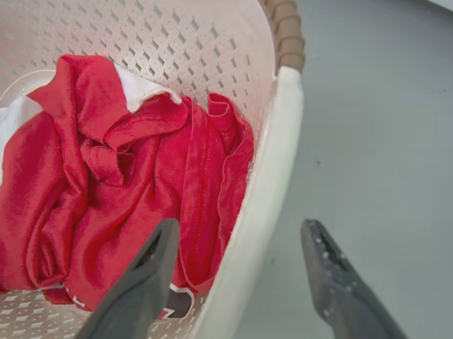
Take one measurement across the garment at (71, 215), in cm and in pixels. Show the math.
Actual size ≈ 19.1 cm
Opposite edges: (59, 302), (94, 56)
Size in the image = √((94 − 59)² + (302 − 56)²) = 248 px
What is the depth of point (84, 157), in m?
0.223
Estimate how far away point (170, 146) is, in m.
0.233
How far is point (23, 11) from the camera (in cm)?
23.8
